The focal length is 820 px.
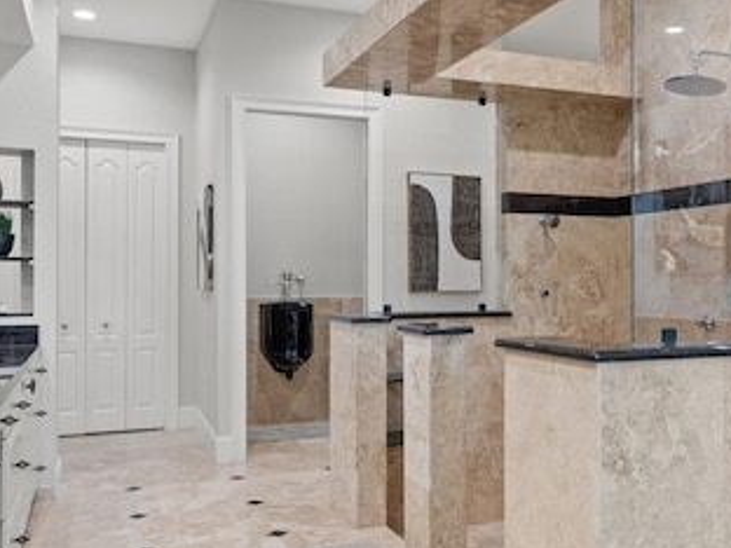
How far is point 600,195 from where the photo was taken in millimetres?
4398

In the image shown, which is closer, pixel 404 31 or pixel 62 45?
pixel 404 31

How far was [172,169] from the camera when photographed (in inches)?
268

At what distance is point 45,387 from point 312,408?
2705 mm

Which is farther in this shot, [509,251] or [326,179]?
[326,179]

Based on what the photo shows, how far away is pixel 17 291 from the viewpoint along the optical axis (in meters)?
4.94

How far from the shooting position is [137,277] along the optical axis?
679 centimetres

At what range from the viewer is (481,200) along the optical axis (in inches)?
176

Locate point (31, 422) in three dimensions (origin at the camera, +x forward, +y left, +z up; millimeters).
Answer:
(4070, 1539, -694)

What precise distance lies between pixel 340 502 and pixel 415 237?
5.17ft

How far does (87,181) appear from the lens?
262 inches

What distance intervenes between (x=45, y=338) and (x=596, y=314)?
3.06 m

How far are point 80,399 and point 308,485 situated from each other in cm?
246

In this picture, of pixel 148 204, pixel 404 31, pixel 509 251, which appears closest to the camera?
pixel 404 31

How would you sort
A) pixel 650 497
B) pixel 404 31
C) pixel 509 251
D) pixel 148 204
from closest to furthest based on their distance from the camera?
pixel 650 497 → pixel 404 31 → pixel 509 251 → pixel 148 204

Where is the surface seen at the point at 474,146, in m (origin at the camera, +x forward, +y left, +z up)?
(4.31, -0.58, 0.67)

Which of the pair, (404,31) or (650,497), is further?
(404,31)

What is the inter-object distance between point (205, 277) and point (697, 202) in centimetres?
409

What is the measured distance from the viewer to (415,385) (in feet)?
11.2

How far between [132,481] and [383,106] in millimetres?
2689

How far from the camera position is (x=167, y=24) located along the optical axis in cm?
618

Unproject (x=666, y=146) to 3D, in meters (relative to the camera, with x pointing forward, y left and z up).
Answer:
(2.66, -1.01, 0.43)

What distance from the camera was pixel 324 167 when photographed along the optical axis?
287 inches
